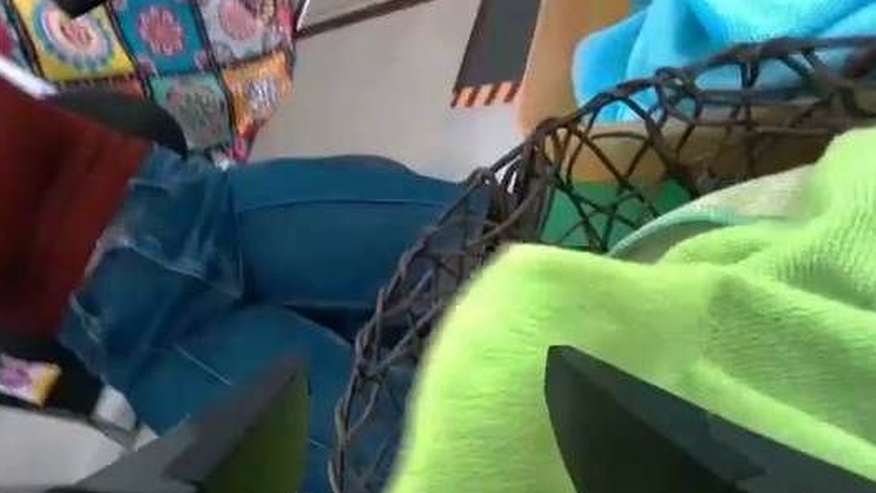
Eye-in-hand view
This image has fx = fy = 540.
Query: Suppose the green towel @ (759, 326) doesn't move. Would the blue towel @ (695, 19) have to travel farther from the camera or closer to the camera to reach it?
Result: closer
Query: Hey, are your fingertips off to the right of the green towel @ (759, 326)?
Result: no
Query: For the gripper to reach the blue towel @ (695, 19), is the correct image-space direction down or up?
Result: up
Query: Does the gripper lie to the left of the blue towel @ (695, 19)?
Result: yes
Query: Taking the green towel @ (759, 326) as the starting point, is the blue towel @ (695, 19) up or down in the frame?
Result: up
